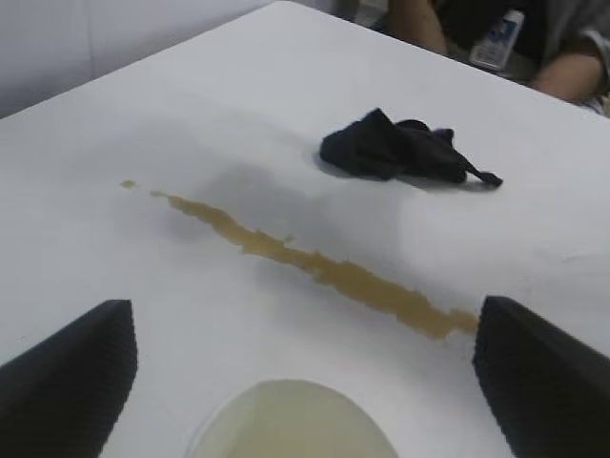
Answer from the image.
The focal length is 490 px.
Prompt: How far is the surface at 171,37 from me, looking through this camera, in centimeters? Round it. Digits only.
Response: 56

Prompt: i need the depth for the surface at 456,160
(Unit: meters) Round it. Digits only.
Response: 0.45

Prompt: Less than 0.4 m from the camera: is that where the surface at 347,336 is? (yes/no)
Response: Yes.

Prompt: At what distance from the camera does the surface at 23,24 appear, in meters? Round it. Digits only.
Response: 0.42

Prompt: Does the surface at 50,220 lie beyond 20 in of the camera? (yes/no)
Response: No.

